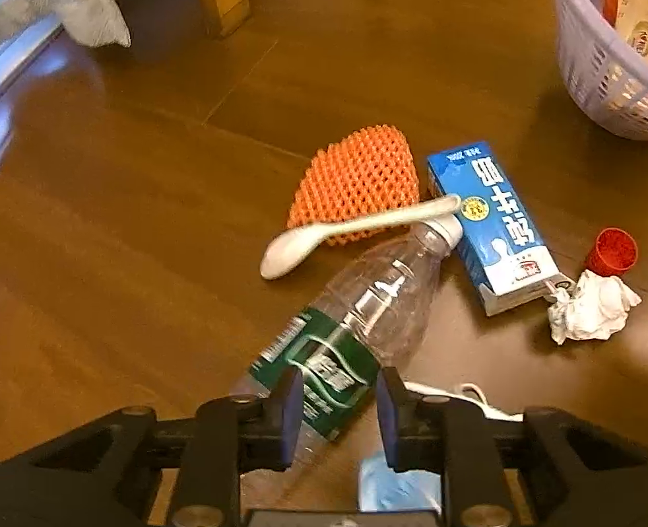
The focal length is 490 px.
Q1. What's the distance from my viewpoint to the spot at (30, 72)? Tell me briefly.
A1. Measured from the camera, the spot at (30, 72) is 569 mm away.

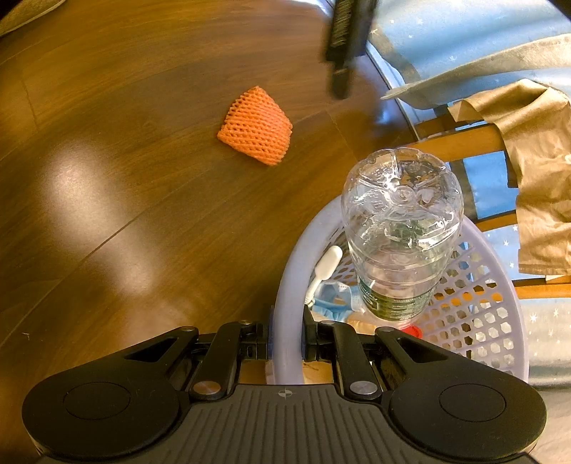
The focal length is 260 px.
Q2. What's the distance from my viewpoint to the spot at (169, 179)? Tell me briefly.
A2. Measured from the camera, the spot at (169, 179) is 249 mm away.

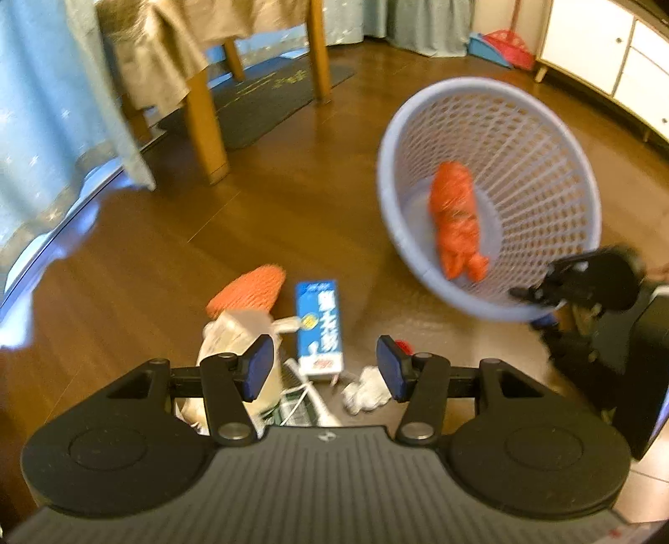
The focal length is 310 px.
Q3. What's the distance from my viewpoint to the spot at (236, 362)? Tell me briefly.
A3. Measured from the camera, the spot at (236, 362) is 98 mm away.

